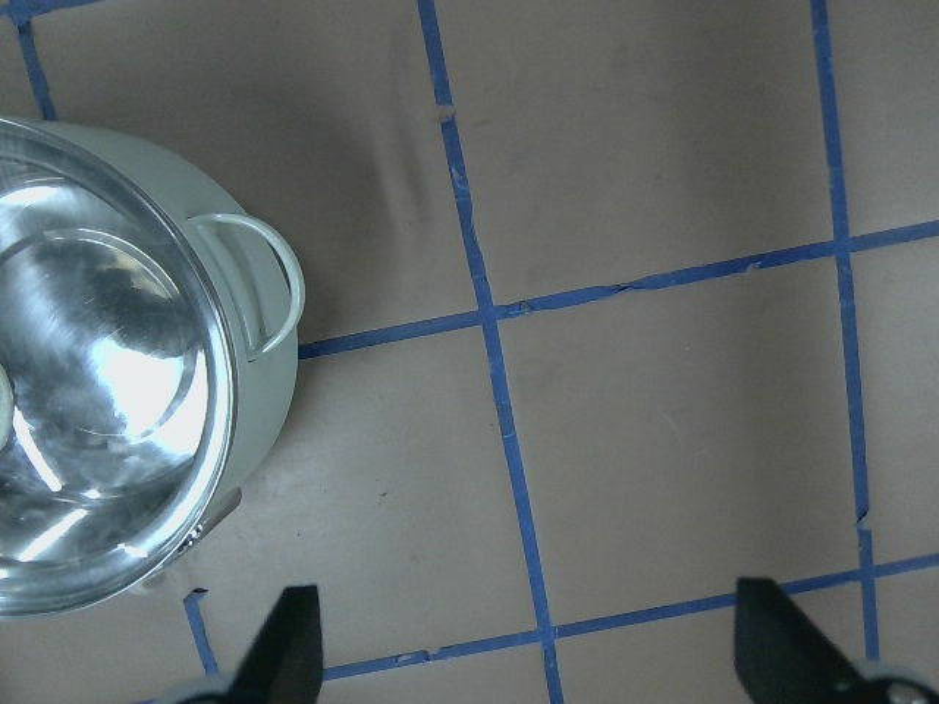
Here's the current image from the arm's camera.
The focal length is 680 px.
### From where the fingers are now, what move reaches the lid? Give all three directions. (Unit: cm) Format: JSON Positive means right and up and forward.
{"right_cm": -22.9, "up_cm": 2.5, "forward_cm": 25.6}

